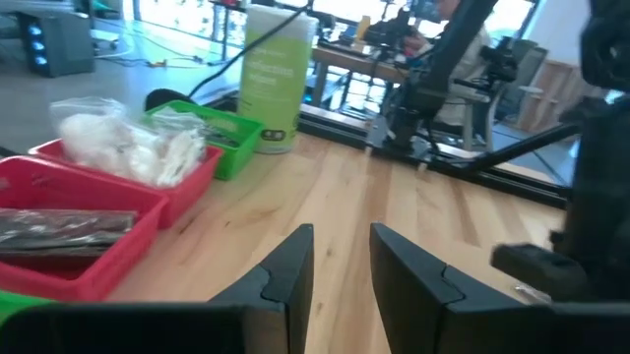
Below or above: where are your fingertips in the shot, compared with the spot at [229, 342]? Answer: Above
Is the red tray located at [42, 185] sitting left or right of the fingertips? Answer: Left
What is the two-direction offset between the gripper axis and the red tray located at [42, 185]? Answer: Left: 10.6 inches; down: 2.0 inches
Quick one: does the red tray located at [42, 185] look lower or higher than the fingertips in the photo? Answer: Higher
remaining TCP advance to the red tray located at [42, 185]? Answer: Approx. 7.1 inches
